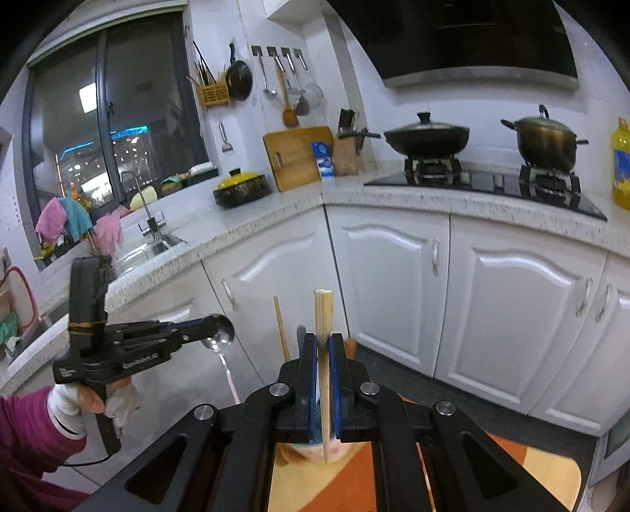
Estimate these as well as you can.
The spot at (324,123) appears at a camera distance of 109 cm.
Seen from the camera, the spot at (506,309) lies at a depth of 50 cm.
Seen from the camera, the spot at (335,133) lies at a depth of 110 cm.
